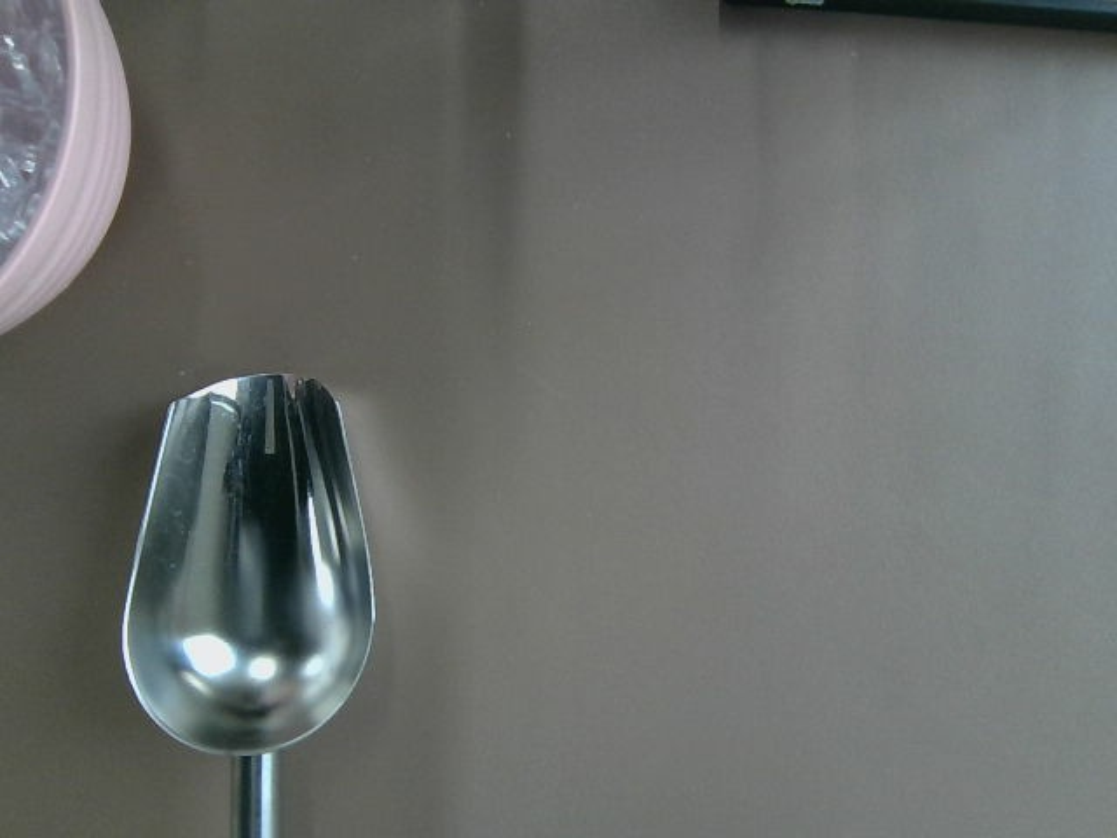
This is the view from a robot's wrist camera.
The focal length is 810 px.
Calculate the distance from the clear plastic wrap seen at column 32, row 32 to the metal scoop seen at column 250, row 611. 23.2 centimetres
